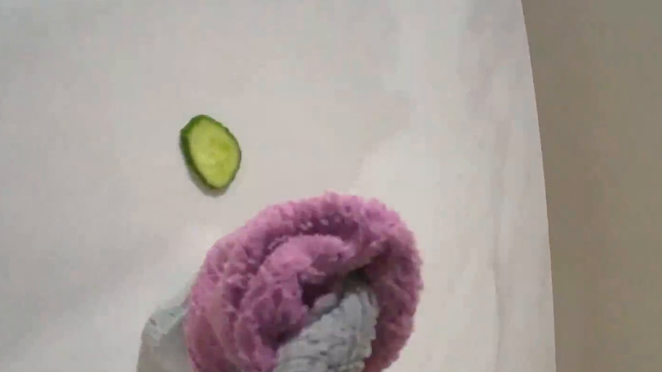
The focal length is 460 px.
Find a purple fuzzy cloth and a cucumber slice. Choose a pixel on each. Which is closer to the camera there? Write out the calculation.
Purple fuzzy cloth: at (301, 291), depth ≈ 10.2 cm
Cucumber slice: at (211, 150), depth ≈ 19.1 cm
Compare the depths: 10.2 < 19.1
Answer: purple fuzzy cloth
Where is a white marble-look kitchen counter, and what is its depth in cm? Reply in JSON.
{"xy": [21, 114], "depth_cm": 13.5}
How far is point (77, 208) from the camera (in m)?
0.148
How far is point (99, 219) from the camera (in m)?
0.154
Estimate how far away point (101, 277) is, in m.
0.153
